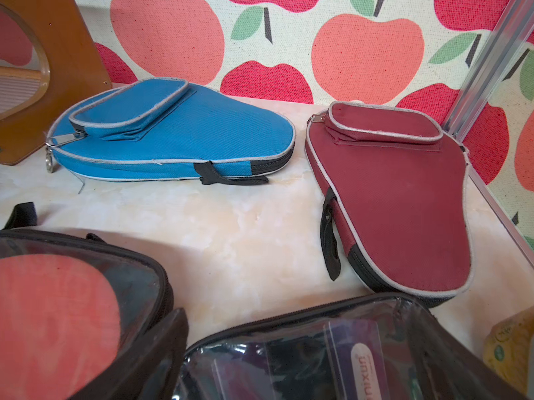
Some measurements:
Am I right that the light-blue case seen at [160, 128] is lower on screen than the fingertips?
no
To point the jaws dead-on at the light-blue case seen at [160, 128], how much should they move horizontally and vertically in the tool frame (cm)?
left by 15.1 centimetres, up by 3.7 centimetres
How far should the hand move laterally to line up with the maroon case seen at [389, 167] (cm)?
right by 10.2 centimetres
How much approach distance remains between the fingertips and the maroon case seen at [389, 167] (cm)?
about 17.0 centimetres
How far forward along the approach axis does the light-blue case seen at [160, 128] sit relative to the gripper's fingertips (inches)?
about 7.4 inches
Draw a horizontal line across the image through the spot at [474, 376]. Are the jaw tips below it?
no
